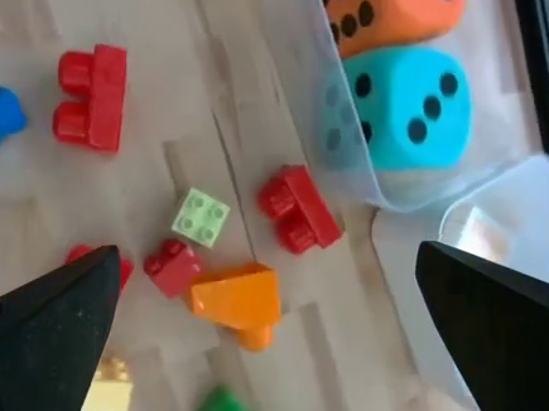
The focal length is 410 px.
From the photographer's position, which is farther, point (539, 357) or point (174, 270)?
point (174, 270)

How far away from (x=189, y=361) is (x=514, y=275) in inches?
10.03

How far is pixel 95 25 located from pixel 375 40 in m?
0.188

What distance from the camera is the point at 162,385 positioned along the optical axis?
0.287 meters

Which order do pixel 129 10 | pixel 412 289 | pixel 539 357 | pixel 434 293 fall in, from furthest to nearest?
pixel 412 289 → pixel 129 10 → pixel 434 293 → pixel 539 357

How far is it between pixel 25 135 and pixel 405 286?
1.001 feet

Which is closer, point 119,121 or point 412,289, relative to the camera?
point 119,121

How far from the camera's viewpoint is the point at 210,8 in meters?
0.296

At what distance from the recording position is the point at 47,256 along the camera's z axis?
0.825ft

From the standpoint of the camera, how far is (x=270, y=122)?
0.321m

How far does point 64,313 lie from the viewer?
7.5 centimetres

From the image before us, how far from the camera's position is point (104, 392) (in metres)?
0.240

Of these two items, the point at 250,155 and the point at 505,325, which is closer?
the point at 505,325

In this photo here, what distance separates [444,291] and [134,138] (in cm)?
23.1

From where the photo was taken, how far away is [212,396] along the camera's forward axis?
0.304 m

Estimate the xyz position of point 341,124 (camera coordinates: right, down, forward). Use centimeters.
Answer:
(4.5, -5.6, 28.5)

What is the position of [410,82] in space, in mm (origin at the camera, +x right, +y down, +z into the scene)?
(87, -80, 270)

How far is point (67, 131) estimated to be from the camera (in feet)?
0.767

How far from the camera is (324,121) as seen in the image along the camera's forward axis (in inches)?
12.31

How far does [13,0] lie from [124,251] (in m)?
0.174

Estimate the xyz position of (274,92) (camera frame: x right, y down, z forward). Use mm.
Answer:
(-1, -89, 321)

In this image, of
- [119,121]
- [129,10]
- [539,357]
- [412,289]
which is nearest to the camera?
[539,357]

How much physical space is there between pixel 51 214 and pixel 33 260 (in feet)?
0.100
